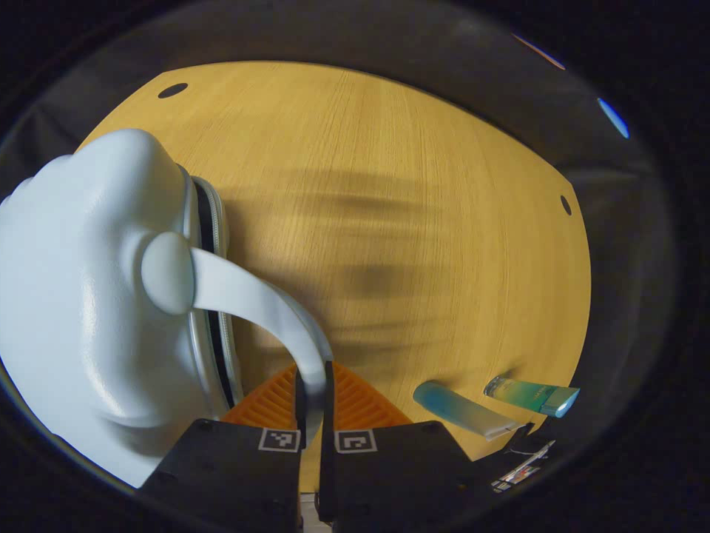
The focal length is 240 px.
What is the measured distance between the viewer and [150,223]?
7.4 cm

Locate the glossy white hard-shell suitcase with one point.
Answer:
[83, 295]

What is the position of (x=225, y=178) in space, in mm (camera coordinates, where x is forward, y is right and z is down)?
(212, -136, -111)

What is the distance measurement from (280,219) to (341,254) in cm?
7.2

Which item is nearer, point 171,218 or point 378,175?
point 171,218

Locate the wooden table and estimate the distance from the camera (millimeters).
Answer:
(409,223), 256 millimeters

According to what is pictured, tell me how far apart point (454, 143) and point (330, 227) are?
26.1 cm

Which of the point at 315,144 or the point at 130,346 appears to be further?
the point at 315,144

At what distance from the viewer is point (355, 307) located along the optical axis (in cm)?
22.9

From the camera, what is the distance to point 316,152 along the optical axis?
0.243 meters

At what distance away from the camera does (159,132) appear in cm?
19.6

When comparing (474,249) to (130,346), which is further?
(474,249)

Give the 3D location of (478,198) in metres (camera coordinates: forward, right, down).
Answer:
(0.291, 0.179, -0.109)

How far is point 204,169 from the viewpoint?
20.8 centimetres

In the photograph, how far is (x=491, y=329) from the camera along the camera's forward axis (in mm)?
269

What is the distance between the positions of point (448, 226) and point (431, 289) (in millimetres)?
90

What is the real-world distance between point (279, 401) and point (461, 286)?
24.4cm

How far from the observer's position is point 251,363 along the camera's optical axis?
183mm

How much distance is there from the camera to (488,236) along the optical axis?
28.5cm
